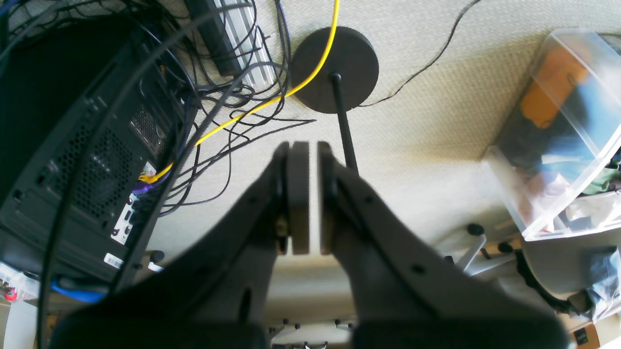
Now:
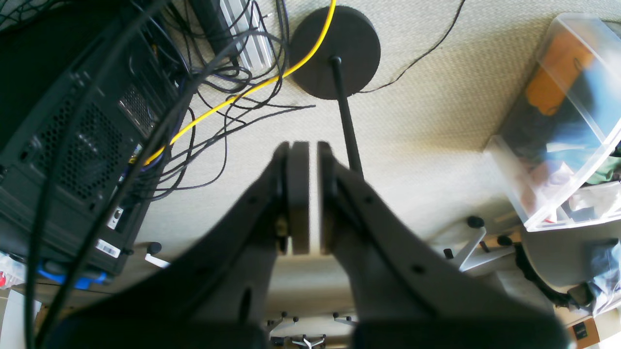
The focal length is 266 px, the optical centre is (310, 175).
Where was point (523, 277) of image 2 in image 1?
[525, 284]
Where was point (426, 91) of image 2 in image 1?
[424, 104]
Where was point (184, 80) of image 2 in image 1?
[190, 97]
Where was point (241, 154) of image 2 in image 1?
[244, 166]
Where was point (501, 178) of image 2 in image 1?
[499, 187]
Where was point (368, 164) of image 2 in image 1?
[369, 174]
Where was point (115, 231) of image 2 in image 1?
[125, 246]
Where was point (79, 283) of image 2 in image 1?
[91, 297]
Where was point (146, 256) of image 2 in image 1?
[149, 264]
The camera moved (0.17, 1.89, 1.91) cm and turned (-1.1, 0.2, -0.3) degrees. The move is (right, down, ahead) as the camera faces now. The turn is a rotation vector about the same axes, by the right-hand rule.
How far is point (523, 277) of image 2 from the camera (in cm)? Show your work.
In image 1: (525, 284)
Lens distortion: small
With the camera's turn undone = (525, 284) rotated by (1.1, -0.2, 0.3) degrees = (521, 279)
Disparity in x = 521 − 523 = -2 px, too small to triangulate
Depth by eye ≈ 162.4 cm
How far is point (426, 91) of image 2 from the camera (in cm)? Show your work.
In image 1: (424, 104)
Lens distortion: small
With the camera's turn undone = (424, 104) rotated by (1.1, -0.2, 0.3) degrees = (424, 99)
Disparity in y = 99 − 91 = 8 px, too small to triangulate
Depth by eye ≈ 74.9 cm
